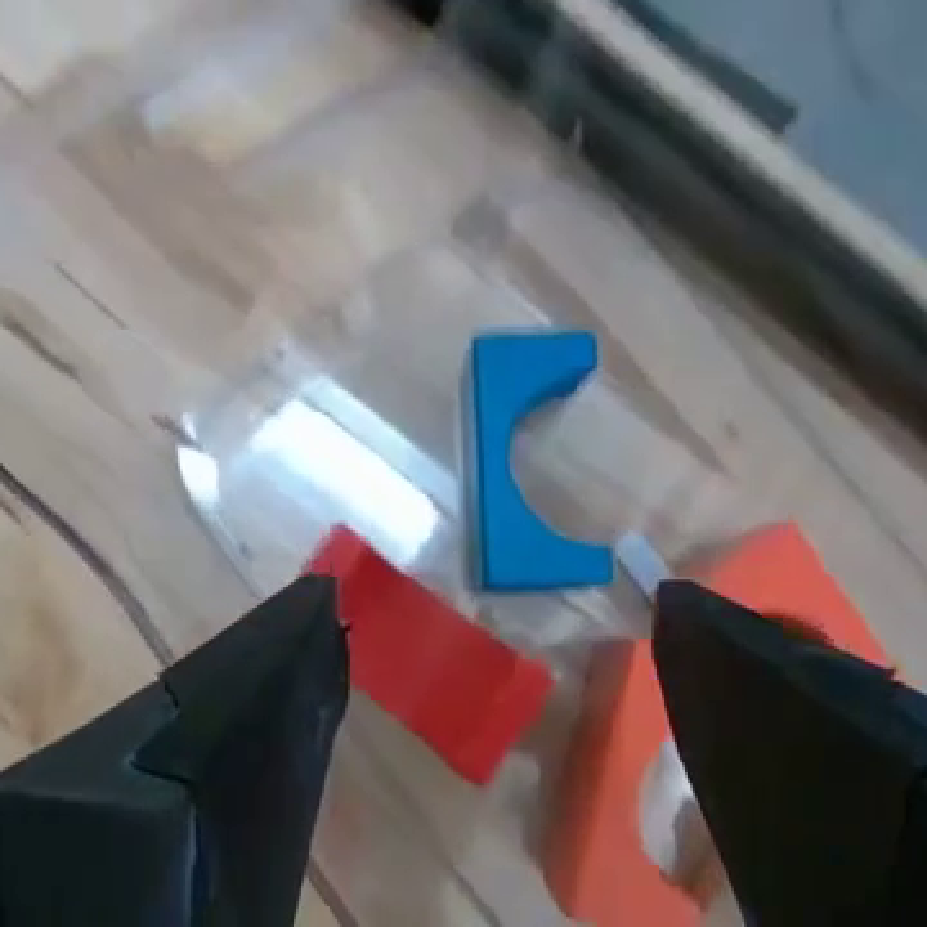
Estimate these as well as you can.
If the robot visits the orange block at <616, 773> first and then the red block at <426, 655>, which way does it travel between them, left or right? Answer: left
To put a marker next to the orange block at <616, 773> on the side nearest the red block at <426, 655>, should it go on the left or right of the orange block at <616, 773> in the photo? Answer: left
